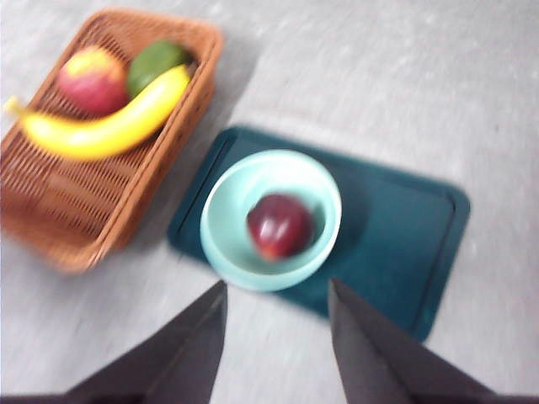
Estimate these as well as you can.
**How far apart sideways are the gripper tips and the teal bowl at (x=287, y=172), and in what direction? Reply in plain English.**
With respect to the gripper tips, the lateral displacement of the teal bowl is 0.010 metres to the right.

**Which way is the dark teal tray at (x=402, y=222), left or right of the gripper jaws? Reply in plain English.**
Compared with the jaws, the dark teal tray is off to the right.

**Moving forward 0.5 metres along where it's aimed, does the hand stay short of the dark teal tray?**
Nope.

**Along the approach direction, how far must the gripper still advance to reach the teal bowl? Reply in plain English.**
For the fingertips to be even with the teal bowl, the arm must advance 0.239 metres.

